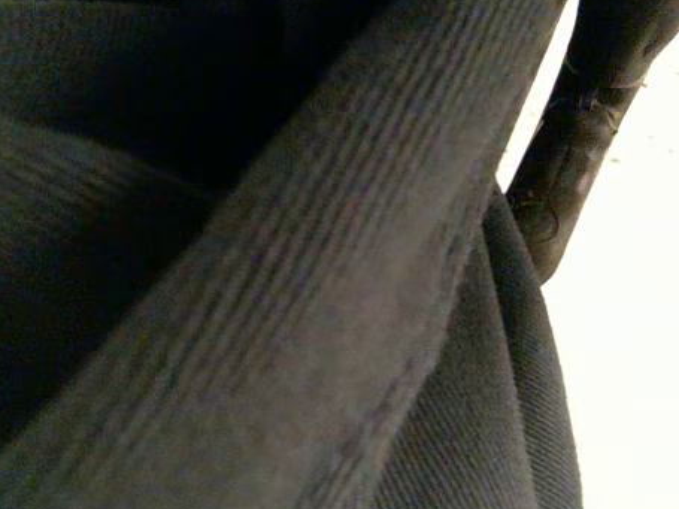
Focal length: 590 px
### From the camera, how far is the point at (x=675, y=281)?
54.2 cm, roughly.

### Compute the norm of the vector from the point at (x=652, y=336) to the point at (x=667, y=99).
Close to 21.9 cm.

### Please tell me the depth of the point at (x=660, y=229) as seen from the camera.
That's 54.0 cm.

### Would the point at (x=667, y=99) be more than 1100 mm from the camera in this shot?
nope

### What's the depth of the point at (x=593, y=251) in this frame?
Depth: 54.0 cm.

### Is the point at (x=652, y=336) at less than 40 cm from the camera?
nope

